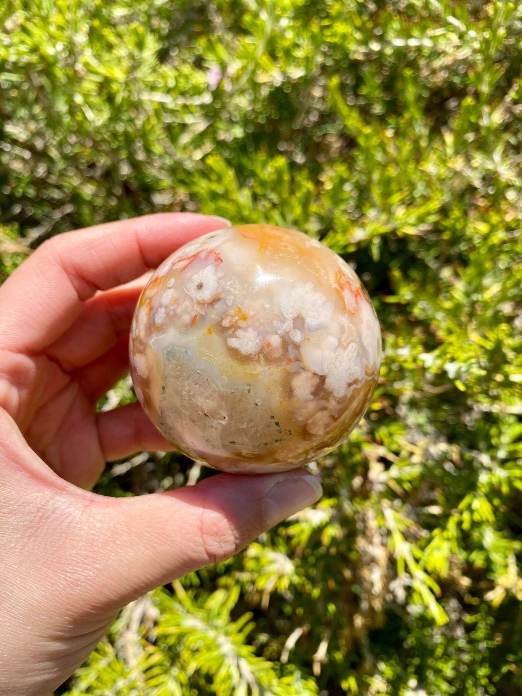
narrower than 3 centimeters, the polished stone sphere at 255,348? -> no
